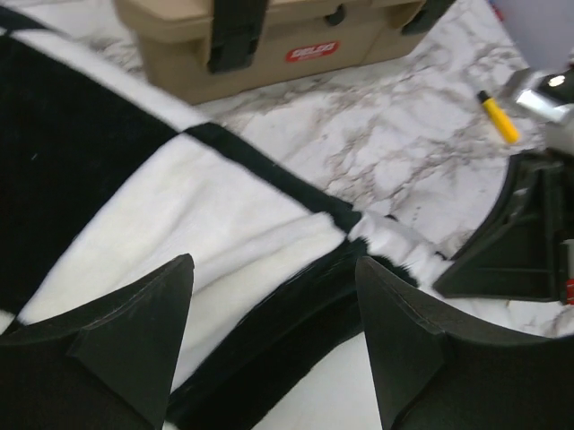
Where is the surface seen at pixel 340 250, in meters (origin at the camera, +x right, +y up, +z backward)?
(0.033, -0.020, -0.232)

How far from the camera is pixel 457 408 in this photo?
0.063 meters

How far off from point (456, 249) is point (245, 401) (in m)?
0.398

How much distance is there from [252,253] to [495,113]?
546 mm

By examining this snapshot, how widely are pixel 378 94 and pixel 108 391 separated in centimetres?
54.4

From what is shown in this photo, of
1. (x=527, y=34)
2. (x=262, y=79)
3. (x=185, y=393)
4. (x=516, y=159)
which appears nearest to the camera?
(x=185, y=393)

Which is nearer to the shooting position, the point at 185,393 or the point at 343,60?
the point at 185,393

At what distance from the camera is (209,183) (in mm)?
227

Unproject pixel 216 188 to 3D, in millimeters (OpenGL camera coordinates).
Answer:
(-47, 20, -226)

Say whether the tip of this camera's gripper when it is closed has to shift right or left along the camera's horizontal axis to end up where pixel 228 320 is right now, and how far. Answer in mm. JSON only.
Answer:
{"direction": "left", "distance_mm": 28}

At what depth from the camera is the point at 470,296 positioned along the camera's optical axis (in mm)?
273

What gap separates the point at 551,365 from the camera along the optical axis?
0.141 ft

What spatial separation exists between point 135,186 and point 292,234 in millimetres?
102

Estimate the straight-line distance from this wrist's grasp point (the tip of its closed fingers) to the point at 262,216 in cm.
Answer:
8.1

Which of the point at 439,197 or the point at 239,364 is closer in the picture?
the point at 239,364

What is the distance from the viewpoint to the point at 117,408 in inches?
3.32

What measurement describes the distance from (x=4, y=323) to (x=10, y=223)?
2.27 inches

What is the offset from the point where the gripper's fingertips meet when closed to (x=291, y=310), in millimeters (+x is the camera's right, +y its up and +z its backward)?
(7, -35, -61)

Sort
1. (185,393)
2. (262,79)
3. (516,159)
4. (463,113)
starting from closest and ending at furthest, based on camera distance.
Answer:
(185,393), (516,159), (262,79), (463,113)

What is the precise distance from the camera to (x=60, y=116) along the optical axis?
23.4 centimetres

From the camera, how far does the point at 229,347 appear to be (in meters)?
0.199

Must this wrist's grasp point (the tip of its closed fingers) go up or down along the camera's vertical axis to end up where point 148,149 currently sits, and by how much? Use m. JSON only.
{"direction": "up", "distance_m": 0.065}

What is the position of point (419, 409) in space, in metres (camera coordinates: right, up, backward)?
(0.029, -0.043, -0.078)

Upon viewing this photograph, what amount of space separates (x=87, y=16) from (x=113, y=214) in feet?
1.313

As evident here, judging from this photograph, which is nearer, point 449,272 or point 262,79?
point 449,272

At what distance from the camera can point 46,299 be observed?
0.639ft

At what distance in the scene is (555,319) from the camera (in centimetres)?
50.0
